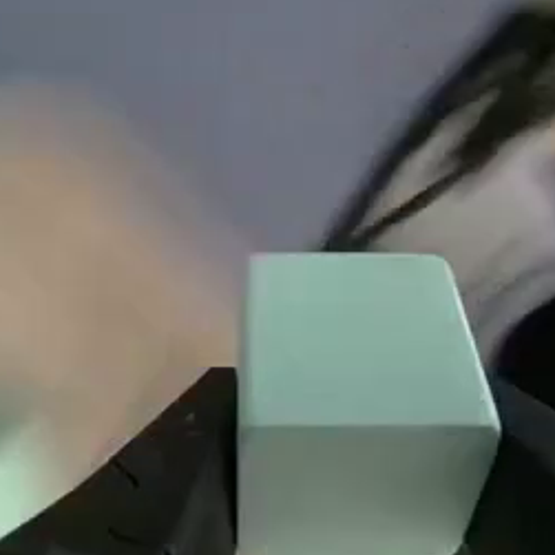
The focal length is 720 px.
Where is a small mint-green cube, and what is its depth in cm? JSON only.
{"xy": [368, 416], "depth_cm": 8.1}
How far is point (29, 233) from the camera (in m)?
0.203
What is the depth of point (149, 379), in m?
0.245
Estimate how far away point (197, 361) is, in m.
0.257
